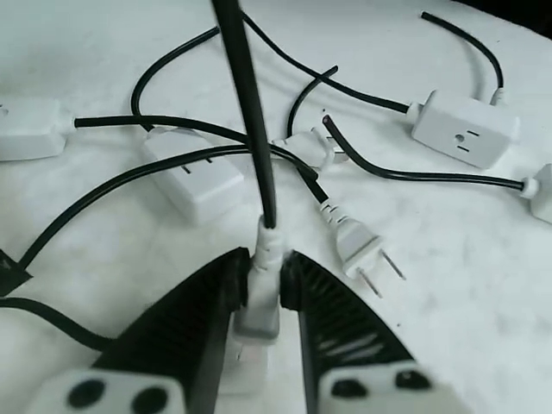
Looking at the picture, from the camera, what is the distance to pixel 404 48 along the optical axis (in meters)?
0.304

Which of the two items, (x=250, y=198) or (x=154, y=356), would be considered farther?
(x=250, y=198)

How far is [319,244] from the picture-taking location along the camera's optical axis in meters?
0.189

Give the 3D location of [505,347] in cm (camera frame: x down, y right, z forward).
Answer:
(6.2, 10.0, 16.7)

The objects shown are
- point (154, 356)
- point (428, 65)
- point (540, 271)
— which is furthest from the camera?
point (428, 65)

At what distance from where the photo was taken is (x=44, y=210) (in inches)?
7.64

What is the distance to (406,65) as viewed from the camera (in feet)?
0.954

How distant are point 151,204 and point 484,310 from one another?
166 millimetres

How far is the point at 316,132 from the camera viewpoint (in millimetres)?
219

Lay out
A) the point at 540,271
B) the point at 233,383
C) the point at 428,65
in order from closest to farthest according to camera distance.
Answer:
the point at 233,383
the point at 540,271
the point at 428,65

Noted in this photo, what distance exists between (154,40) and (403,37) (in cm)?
19.4

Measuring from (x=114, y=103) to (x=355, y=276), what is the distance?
0.597ft

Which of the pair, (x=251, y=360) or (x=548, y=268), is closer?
(x=251, y=360)

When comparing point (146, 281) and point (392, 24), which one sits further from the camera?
point (392, 24)

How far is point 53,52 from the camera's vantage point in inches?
10.89

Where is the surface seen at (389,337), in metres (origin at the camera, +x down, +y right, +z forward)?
(0.032, 0.027, 0.091)

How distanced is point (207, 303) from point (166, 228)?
3.80 inches

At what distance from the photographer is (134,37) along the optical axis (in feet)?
0.972

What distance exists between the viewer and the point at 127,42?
291mm

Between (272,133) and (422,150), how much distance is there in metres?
0.091

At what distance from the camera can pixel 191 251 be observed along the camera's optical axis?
0.611 ft

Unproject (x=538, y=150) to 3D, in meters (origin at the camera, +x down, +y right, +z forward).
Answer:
(-0.032, 0.168, 0.246)
